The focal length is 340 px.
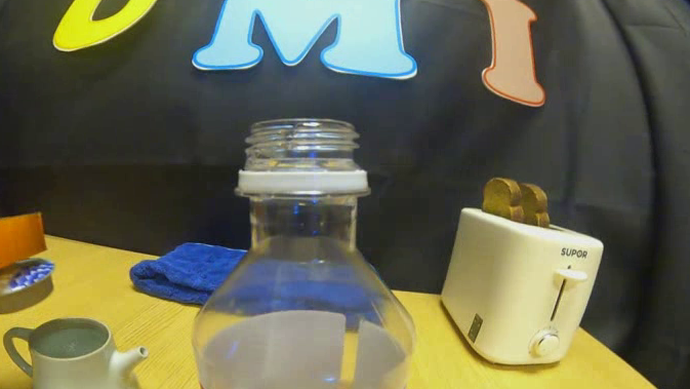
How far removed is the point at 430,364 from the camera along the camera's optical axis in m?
0.266

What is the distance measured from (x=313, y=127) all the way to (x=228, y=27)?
0.493 metres

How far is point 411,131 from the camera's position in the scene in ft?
1.512

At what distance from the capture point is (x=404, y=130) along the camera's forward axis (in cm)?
46.0

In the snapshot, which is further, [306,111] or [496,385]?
[306,111]

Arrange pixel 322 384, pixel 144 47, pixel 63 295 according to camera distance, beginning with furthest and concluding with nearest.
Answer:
pixel 144 47 → pixel 63 295 → pixel 322 384

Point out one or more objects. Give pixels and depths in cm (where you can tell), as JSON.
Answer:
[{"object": "folded blue towel", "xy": [186, 270], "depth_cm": 35.5}, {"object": "white teapot", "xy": [77, 373], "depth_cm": 11.6}, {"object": "white toaster", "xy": [523, 285], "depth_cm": 25.6}, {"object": "clear uncapped water bottle", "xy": [301, 332]}]

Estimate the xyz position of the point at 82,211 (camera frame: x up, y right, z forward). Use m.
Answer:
(-0.013, -0.477, 0.455)

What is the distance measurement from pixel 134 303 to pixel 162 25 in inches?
20.46

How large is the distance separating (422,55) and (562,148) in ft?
0.960

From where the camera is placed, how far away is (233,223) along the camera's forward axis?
461 mm

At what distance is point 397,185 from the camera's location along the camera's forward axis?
0.465 meters

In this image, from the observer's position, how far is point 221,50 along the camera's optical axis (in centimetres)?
43.9

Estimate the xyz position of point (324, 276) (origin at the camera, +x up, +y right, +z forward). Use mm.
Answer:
(-23, -5, 78)

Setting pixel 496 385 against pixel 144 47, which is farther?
pixel 144 47

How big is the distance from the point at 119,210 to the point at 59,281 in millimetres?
185

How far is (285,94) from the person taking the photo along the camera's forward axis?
0.449 m

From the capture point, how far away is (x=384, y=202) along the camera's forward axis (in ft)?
1.532
